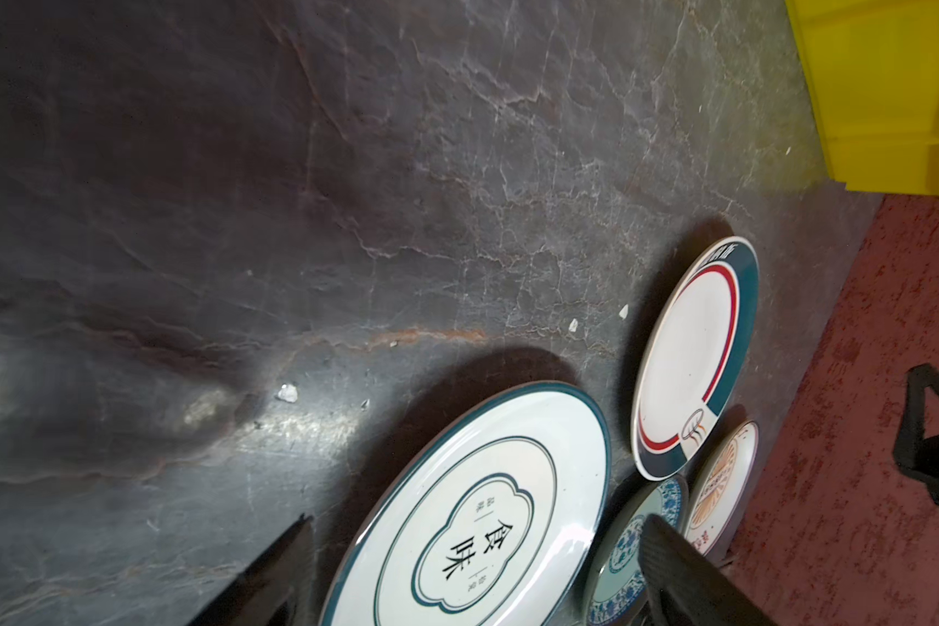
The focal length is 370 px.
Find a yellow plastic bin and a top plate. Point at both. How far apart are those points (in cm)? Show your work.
Yellow plastic bin: at (904, 62), depth ≈ 25.0 cm
Top plate: at (702, 334), depth ≈ 30.3 cm
Difference across the image ≈ 20.3 cm
Depth difference = 30.3 − 25.0 = 5.3 cm
Total distance = √(difference across the image² + depth difference²) = √(20.3² + 5.3²) = 21.0 cm
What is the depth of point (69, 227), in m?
0.083
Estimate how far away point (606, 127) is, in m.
0.179
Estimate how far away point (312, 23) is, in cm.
10.0
